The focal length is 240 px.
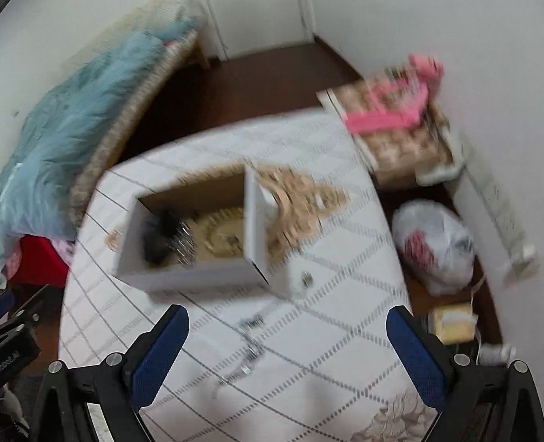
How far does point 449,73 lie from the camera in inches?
18.42

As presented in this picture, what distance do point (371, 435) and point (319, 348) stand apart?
116mm

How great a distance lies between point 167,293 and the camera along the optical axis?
29.1 centimetres

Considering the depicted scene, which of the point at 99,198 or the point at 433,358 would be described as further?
the point at 99,198

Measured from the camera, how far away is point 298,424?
18.0cm

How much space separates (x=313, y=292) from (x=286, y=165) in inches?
7.82

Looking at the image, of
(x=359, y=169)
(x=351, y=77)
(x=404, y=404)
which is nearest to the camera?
(x=404, y=404)

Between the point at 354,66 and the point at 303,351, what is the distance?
5.209 ft

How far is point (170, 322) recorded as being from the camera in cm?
8.9

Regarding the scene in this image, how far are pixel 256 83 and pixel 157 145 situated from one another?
78.0cm

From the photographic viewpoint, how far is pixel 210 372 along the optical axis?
0.747ft

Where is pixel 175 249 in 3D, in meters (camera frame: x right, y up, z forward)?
(-0.136, -0.039, 0.322)

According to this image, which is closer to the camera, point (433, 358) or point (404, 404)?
point (433, 358)

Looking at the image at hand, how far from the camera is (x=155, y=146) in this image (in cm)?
133.4

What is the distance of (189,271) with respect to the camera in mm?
226

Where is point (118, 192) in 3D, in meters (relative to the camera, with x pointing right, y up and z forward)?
(-0.324, 0.065, 0.440)

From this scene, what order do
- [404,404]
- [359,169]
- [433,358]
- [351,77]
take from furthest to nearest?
[351,77] > [359,169] > [404,404] > [433,358]

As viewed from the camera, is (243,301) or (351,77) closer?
(243,301)

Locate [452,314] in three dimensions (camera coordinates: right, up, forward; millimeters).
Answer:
(461, -232, 462)

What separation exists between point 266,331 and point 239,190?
0.567 ft

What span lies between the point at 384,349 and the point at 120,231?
17.19 inches

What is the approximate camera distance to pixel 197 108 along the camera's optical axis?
4.857 feet

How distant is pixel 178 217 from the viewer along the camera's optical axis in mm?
339
